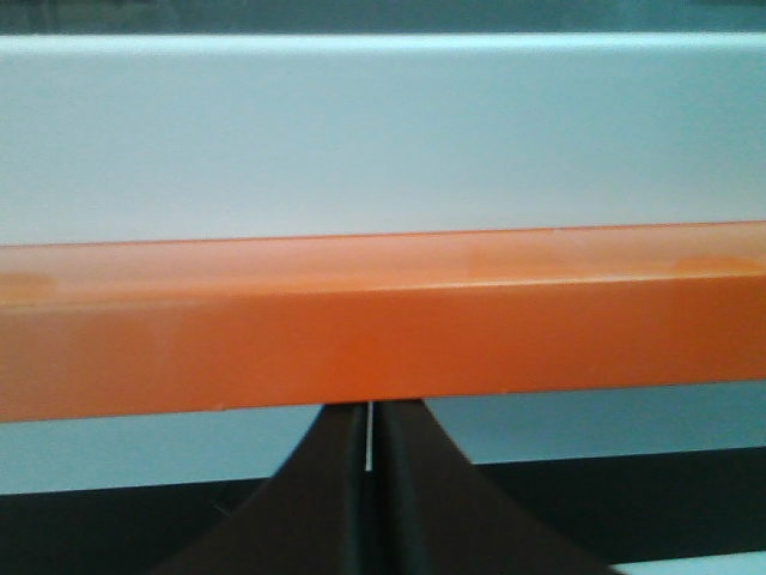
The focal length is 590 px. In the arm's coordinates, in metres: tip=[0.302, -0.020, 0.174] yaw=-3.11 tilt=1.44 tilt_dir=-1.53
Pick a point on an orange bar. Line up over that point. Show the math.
Orange bar: pixel (384, 324)
Where the gripper would land: (370, 408)
Offset right in the image ~ 0.002 m
Offset up in the image ~ -0.012 m (as if seen from straight overhead; perspective puts the point's pixel above the landing spot)
Image right, in the arm's axes = (cos(yaw), sin(yaw)) = (cos(-3.11), sin(-3.11)) = (-1.000, -0.032)
Image up, in the arm's axes = (-sin(yaw), cos(yaw)) = (0.032, -1.000)
Move = offset right * image right + offset up * image up = 0.002 * (-1.000, -0.032) + (-0.012) * (0.032, -1.000) = (-0.002, 0.012) m
New position = tip + move = (0.302, -0.020) + (-0.002, 0.012) = (0.300, -0.008) m
Distance to move = sqrt((-0.002)**2 + 0.012**2) = 0.012 m
Already lined up (within 0.02 m)? 0.012 < 0.02, so yes
